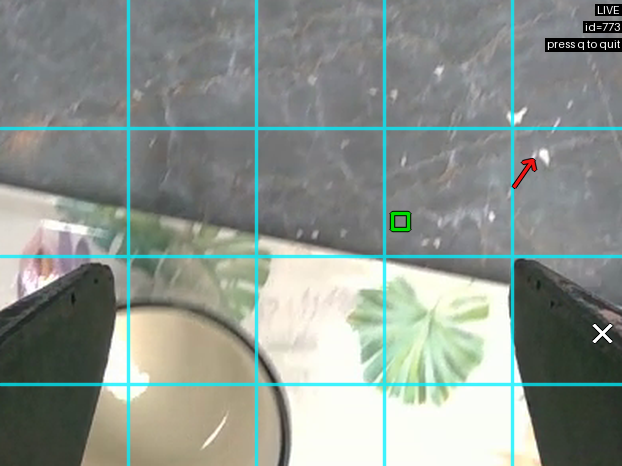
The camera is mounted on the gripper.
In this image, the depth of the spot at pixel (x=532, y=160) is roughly 34.4 cm.
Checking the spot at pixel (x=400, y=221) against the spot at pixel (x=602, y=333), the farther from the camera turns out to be the spot at pixel (x=400, y=221).
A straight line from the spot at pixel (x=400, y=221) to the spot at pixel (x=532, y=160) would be 7.6 cm long.
